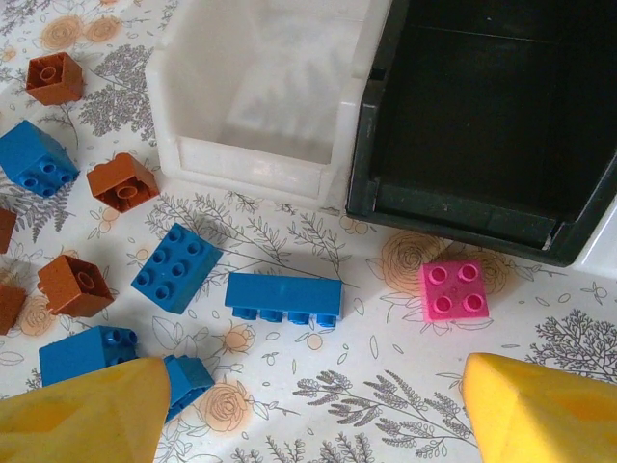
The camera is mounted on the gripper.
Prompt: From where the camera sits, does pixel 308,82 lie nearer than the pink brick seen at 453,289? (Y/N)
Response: N

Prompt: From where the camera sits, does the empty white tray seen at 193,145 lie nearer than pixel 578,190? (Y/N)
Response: N

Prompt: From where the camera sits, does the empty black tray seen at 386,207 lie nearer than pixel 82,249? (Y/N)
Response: Y

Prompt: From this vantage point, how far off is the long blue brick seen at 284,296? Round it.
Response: approx. 20 centimetres

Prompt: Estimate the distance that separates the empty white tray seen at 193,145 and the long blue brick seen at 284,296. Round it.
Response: approx. 11 centimetres

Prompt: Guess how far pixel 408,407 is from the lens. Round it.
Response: approx. 21 centimetres

